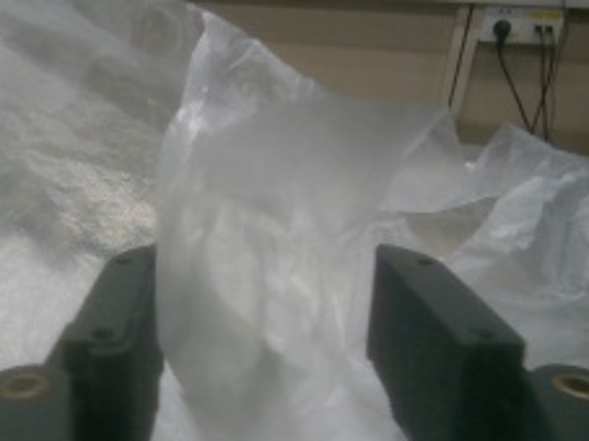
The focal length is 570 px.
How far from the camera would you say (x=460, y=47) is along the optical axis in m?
1.47

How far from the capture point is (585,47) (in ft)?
4.62

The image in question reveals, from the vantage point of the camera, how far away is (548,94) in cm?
144.1

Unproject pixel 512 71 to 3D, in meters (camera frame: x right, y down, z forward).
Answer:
(0.514, -0.356, 1.452)

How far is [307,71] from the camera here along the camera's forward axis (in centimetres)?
156.2

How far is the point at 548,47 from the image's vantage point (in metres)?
1.41

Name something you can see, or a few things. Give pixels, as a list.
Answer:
- bag [268,330]

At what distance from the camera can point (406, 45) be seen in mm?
1496

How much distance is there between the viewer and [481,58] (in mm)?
1465

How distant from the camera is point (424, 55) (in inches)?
59.16
